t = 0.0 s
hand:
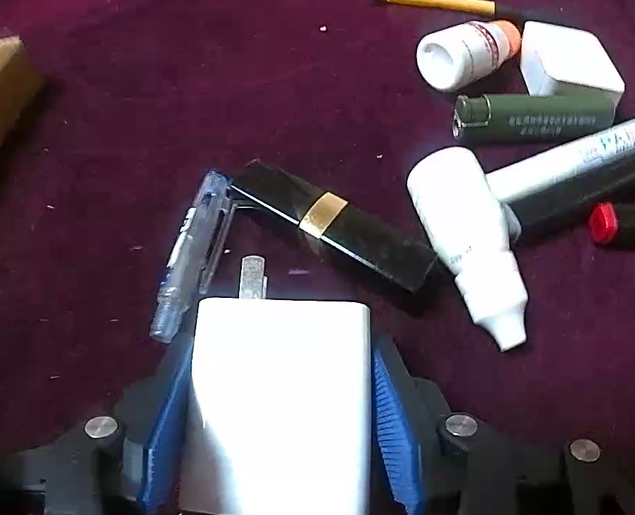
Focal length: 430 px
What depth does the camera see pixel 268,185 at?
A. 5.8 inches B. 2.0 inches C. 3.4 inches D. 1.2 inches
A
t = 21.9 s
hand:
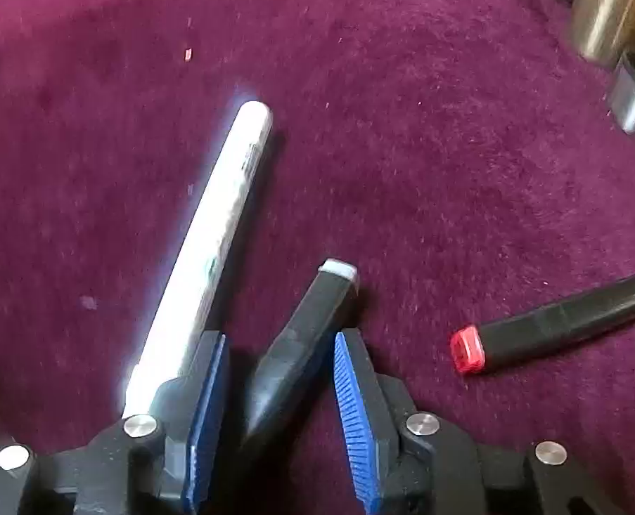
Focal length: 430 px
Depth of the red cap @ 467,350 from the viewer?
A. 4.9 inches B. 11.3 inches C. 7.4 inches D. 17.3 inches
A
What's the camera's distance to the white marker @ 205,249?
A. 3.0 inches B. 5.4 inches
B
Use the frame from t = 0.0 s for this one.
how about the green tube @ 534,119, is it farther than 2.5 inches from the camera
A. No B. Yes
B
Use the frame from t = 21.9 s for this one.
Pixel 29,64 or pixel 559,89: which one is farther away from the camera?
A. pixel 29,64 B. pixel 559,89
A
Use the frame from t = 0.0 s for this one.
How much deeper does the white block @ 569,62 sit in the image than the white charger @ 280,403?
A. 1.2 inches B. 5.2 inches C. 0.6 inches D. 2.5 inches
D
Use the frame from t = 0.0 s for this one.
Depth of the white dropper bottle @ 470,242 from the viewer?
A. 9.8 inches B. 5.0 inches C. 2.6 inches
B
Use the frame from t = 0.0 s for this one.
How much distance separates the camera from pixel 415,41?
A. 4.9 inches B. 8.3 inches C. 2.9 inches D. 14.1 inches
B
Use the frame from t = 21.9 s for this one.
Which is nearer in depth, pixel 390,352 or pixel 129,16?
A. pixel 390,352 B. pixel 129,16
A
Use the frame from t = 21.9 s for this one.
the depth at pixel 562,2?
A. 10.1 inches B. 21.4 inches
A
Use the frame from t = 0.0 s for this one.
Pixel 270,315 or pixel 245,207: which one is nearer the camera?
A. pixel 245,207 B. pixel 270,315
B
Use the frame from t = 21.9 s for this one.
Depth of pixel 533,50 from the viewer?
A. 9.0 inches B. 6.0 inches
A
